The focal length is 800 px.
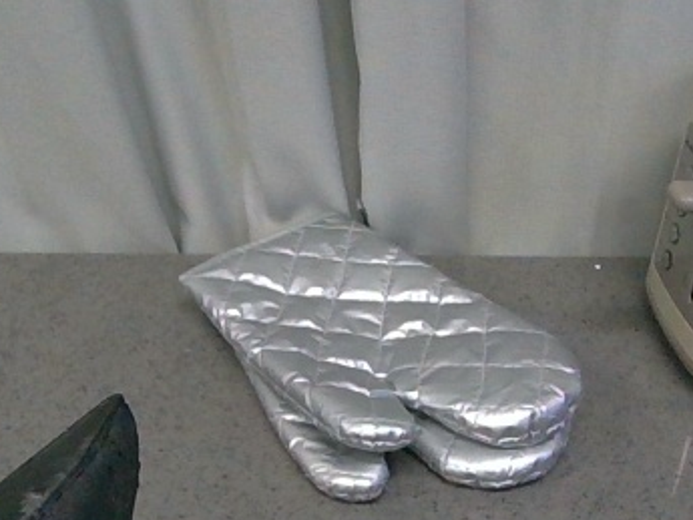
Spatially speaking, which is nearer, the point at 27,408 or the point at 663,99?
the point at 27,408

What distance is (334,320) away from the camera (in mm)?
546

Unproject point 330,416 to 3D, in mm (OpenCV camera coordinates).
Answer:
(-9, 87, 445)

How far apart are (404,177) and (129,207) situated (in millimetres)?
224

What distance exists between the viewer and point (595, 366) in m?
0.549

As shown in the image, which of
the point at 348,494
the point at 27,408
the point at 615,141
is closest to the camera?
the point at 348,494

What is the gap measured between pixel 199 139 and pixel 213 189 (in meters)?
0.044

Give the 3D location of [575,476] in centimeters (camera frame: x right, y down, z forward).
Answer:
(13.5, 12.8, 46.4)

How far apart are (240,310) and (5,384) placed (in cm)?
16.0

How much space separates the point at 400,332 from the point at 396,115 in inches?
6.46

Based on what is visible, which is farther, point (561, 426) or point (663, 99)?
point (663, 99)

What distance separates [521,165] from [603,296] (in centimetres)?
12.1

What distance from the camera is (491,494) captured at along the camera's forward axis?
0.454 meters

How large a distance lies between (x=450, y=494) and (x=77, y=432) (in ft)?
1.296

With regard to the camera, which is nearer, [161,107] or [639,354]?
[639,354]

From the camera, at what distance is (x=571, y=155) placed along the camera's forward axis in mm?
619

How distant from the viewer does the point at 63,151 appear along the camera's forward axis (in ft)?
2.071

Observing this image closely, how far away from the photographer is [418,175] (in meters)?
0.621

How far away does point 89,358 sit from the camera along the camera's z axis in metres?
0.561

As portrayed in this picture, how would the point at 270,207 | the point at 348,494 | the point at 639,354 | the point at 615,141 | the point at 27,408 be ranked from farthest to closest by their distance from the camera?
the point at 270,207
the point at 615,141
the point at 639,354
the point at 27,408
the point at 348,494

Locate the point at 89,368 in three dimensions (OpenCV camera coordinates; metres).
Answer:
(-0.174, 0.074, 0.553)

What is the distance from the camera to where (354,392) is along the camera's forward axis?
1.525 ft

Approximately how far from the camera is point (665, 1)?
1.792 feet
